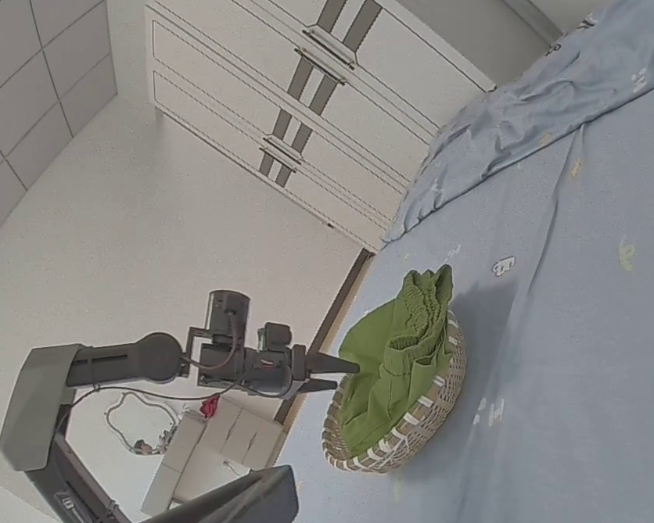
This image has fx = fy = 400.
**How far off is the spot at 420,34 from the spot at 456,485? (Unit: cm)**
132.4 cm

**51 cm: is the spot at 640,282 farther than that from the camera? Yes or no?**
No

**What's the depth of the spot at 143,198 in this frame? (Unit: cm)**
360.6 cm

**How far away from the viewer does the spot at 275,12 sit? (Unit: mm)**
1488 mm

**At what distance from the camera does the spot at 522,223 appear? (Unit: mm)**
591 mm

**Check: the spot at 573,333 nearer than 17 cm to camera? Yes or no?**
No

